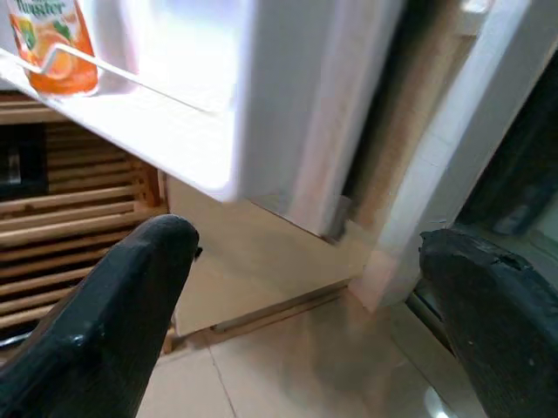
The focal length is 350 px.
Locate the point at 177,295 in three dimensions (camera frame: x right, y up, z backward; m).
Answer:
(-0.027, -0.024, -0.092)

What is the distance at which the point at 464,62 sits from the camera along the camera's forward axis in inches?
26.31

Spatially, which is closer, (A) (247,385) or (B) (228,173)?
(B) (228,173)

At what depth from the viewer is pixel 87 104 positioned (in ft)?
1.004

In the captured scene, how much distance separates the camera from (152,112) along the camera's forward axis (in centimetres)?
30.4

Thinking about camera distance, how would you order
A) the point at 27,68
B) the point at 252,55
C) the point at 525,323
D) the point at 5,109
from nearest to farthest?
the point at 525,323, the point at 252,55, the point at 27,68, the point at 5,109

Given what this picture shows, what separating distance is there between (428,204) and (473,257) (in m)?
0.792

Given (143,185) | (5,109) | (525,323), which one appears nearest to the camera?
(525,323)

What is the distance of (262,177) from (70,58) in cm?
18.5

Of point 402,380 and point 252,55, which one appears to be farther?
point 402,380

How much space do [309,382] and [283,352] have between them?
92 mm

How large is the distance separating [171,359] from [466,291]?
2.909ft

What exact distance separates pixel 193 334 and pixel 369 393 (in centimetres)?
45.3

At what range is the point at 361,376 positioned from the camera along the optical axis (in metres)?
0.875

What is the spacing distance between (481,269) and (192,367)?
2.893 feet

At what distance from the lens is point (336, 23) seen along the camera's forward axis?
0.201 m

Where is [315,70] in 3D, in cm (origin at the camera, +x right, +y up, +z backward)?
(2.2, 8.2, -21.5)

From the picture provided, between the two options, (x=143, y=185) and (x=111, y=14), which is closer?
(x=111, y=14)

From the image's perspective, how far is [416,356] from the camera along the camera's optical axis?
931 millimetres

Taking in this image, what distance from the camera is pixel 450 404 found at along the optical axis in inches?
33.75

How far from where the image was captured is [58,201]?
1.836ft

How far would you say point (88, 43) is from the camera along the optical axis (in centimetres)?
28.4

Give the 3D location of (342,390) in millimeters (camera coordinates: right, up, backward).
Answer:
(152, -448, -849)
